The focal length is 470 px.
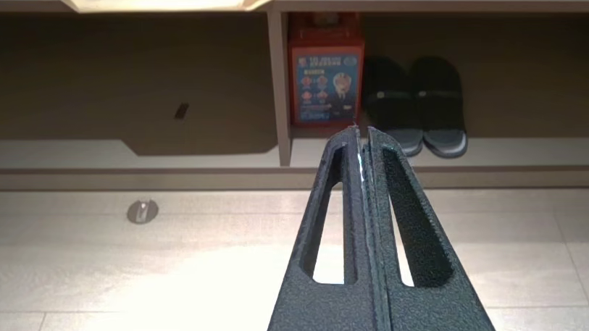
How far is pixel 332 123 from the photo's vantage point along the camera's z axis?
3.068 ft

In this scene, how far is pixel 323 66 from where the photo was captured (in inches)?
33.11

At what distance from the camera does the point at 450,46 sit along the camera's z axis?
1.11 metres

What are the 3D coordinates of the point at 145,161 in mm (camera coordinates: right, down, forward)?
(-282, -9, 914)

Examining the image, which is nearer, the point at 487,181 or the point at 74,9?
the point at 74,9

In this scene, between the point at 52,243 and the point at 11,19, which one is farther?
the point at 11,19

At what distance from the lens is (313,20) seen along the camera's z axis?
860 millimetres

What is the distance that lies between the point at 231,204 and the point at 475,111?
54.1 cm

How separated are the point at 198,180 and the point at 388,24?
2.000 ft

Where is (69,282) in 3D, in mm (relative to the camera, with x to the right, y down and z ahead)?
(-391, 203, 841)

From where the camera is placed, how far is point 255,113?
98.4 cm

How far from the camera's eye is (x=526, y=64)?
106.2cm

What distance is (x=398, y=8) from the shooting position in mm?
631

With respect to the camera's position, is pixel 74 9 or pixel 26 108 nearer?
pixel 74 9

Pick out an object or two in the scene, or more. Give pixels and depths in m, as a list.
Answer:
- shelf [580, 152]: 0.893 m

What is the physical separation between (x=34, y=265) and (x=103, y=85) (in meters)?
0.41

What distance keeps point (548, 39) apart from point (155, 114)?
94.1 centimetres

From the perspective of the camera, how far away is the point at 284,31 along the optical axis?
0.68 metres
